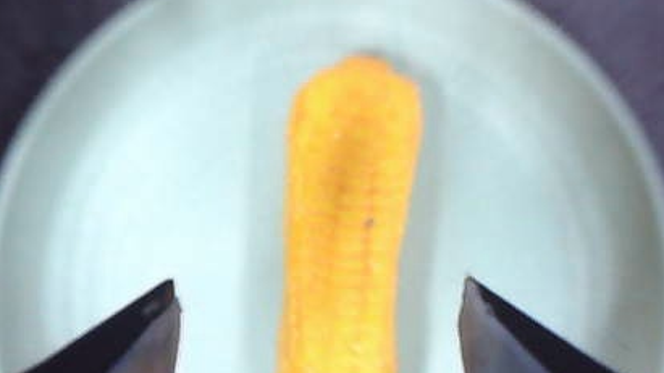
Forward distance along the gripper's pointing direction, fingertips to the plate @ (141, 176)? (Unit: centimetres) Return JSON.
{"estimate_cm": 10.0}
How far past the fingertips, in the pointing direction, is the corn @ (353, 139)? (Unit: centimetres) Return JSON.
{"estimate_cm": 7.1}
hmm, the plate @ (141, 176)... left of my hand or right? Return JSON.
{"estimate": "left"}
